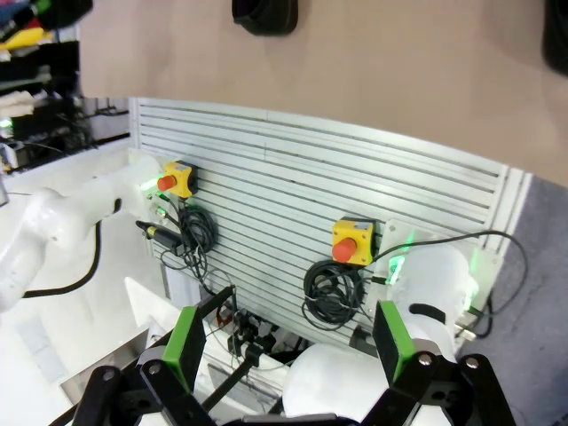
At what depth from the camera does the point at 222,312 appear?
0.942 metres

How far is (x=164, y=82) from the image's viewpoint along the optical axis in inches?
23.48

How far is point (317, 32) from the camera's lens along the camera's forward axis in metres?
0.407

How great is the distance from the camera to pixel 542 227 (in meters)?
1.015

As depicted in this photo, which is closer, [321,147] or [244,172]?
[321,147]

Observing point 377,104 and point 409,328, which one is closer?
point 409,328

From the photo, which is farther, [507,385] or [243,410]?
[507,385]

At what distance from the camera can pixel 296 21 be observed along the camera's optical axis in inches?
16.25

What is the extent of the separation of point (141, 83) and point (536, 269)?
1566mm

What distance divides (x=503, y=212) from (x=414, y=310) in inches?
10.15

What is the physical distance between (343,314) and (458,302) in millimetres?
309

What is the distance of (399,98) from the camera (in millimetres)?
389

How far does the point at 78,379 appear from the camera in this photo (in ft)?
2.237

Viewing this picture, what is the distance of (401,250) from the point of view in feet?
1.950

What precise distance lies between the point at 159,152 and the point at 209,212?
24.7cm

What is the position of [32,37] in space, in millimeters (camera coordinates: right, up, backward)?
(-1438, 1047, -1213)

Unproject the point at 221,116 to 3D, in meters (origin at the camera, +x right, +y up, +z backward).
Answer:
(-0.147, 0.245, -0.730)
